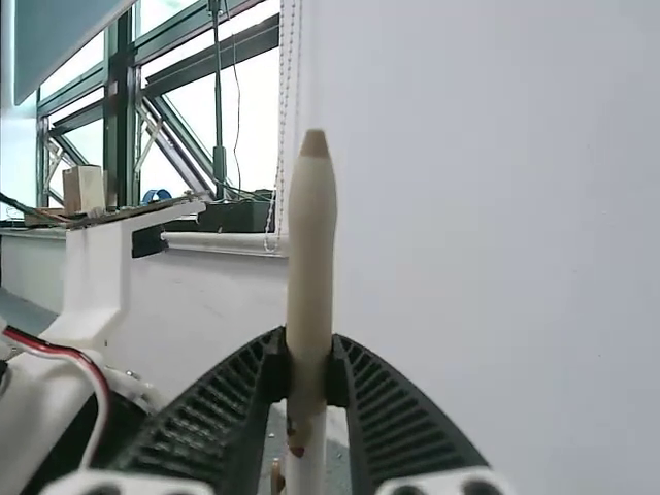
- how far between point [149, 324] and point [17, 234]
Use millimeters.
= 1013
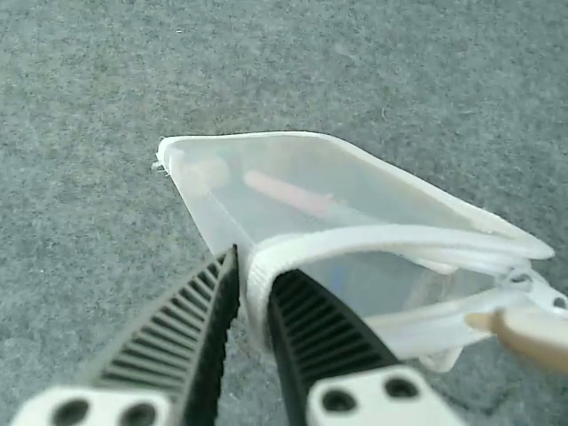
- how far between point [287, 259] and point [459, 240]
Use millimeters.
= 64
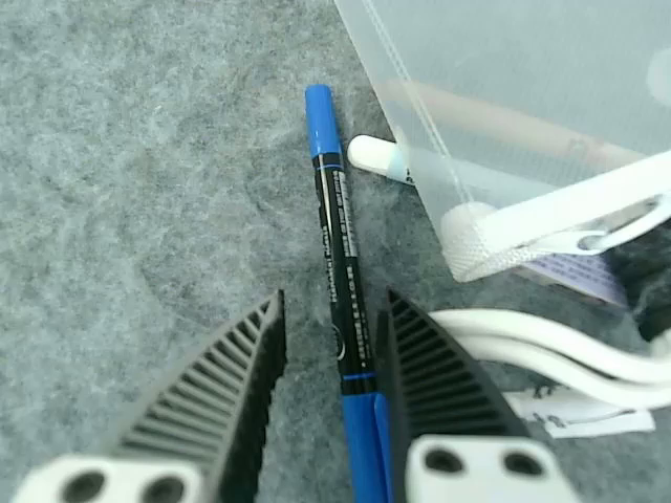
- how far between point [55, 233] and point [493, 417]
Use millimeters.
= 149
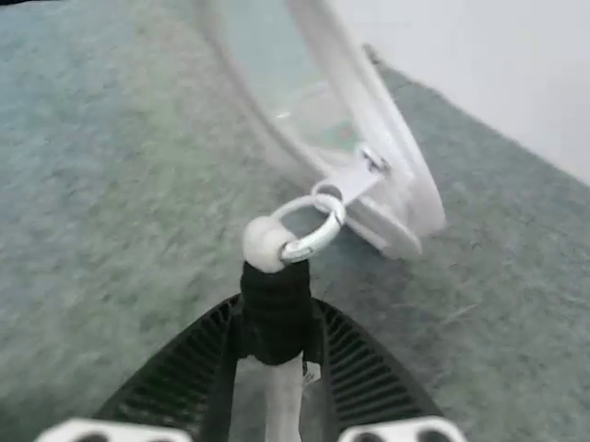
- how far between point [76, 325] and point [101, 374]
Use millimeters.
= 32
